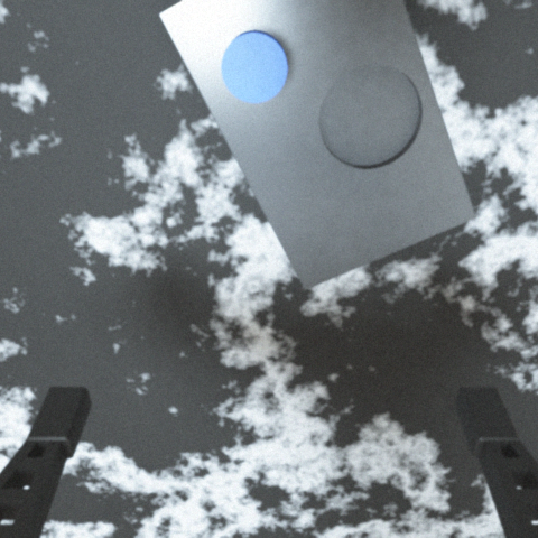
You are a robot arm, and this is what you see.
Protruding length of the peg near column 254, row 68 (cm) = 1.3
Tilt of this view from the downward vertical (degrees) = 27
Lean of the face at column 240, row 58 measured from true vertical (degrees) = 90
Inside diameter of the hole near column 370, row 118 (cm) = 3.7
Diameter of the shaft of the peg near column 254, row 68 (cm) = 2.1
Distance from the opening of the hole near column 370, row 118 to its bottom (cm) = 0.5
